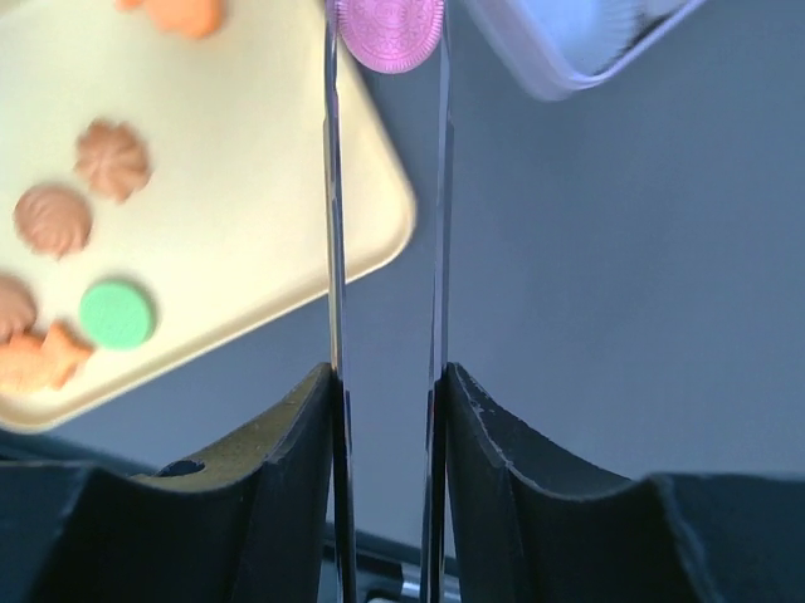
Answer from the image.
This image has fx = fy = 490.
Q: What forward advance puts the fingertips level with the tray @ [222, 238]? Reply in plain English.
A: The tray @ [222, 238] lies ahead of the gripper tips, along the gripper axis, by 14.5 centimetres.
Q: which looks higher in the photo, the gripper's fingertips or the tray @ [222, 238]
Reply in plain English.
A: In the photo, the tray @ [222, 238] appears higher than the gripper's fingertips.
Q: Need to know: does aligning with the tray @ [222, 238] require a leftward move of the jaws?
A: Yes
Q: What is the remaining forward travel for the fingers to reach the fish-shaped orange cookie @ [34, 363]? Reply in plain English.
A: The fish-shaped orange cookie @ [34, 363] lies ahead of the gripper tips, along the gripper axis, by 8.6 centimetres.
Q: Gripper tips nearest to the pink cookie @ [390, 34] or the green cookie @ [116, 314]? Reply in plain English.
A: Considering the pink cookie @ [390, 34] and the green cookie @ [116, 314], the one nearest the gripper tips turns out to be the pink cookie.
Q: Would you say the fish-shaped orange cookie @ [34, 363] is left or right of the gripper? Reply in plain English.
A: Compared with the jaws, the fish-shaped orange cookie @ [34, 363] is off to the left.
